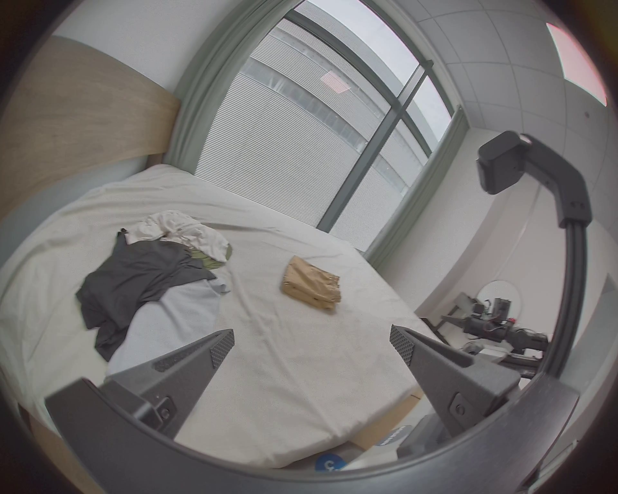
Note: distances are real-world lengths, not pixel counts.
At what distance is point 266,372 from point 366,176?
1804 mm

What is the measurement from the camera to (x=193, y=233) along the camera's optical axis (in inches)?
19.21

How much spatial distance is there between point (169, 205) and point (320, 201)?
4.521 ft

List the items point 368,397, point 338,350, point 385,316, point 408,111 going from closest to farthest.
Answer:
point 368,397 → point 338,350 → point 385,316 → point 408,111

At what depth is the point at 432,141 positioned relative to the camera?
1.666m

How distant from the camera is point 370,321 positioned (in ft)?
2.280

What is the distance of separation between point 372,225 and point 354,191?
0.559 m

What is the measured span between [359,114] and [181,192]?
166.8 centimetres

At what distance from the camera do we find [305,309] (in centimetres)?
56.1

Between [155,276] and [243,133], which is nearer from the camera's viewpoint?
[155,276]

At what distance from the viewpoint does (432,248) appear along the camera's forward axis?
5.844 ft

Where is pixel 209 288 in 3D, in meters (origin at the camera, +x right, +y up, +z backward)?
(-0.256, -0.104, -0.384)

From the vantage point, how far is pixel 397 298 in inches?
46.17

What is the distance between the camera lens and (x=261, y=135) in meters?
1.185

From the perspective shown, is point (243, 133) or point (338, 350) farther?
point (243, 133)

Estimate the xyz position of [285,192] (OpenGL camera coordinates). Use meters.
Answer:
(-0.222, 0.517, -1.517)

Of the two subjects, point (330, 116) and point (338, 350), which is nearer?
point (338, 350)

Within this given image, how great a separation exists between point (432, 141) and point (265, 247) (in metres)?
2.499

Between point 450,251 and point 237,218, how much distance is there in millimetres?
2202

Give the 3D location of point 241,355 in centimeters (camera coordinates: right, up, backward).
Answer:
(-14.6, -23.4, -30.9)

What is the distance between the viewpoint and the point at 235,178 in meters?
1.284

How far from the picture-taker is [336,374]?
380 millimetres

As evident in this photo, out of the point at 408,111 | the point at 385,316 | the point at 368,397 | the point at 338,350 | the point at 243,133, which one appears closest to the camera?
the point at 368,397
